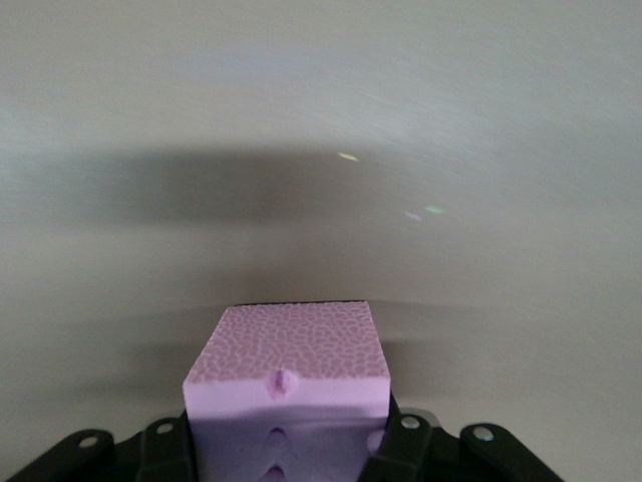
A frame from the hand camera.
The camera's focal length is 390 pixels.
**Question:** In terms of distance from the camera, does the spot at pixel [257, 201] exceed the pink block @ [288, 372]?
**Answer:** yep

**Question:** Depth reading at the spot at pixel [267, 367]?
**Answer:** ~115 mm

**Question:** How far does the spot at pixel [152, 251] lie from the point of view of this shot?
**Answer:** ~165 mm

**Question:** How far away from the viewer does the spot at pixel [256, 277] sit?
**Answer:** ~168 mm

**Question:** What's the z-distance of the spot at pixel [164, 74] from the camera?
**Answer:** ~151 mm

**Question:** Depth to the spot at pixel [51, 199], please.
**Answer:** ~160 mm

